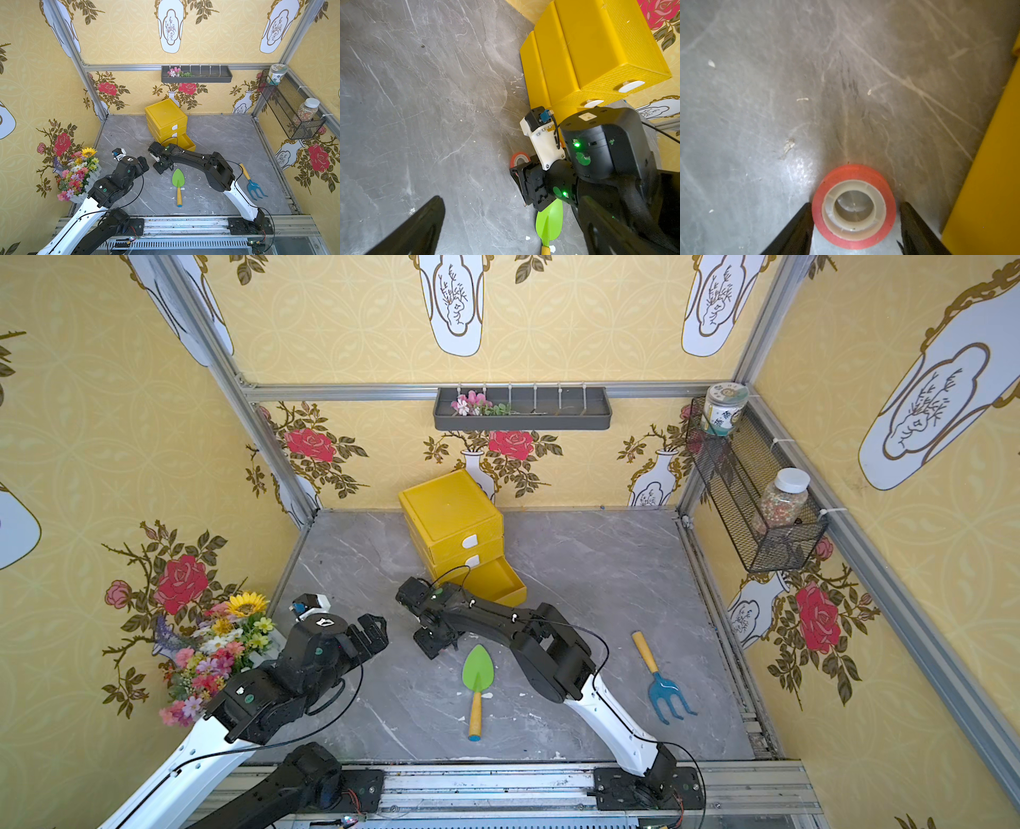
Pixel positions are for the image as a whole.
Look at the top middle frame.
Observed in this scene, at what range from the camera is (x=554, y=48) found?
0.299 metres

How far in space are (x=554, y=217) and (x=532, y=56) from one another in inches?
14.64

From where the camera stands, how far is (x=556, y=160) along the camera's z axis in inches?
9.82

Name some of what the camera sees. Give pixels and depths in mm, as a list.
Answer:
- roll [519,157]: 336 mm

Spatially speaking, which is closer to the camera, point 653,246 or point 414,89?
point 653,246

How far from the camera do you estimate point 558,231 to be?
1.072ft

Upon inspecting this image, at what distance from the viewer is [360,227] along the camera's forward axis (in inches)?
7.89

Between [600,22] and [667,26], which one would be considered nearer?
[600,22]

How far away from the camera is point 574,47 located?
0.263 metres

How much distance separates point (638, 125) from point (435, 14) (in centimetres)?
44.4

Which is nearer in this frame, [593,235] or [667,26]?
[593,235]

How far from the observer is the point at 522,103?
0.384 meters

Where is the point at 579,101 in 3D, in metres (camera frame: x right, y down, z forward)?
(0.156, -0.055, 0.317)

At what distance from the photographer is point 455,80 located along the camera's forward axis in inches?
12.47

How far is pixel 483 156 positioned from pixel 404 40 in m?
0.278

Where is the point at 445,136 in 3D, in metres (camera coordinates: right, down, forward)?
(-0.127, 0.016, 0.278)

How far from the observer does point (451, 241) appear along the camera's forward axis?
24.0 centimetres

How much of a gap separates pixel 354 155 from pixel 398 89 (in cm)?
11.9
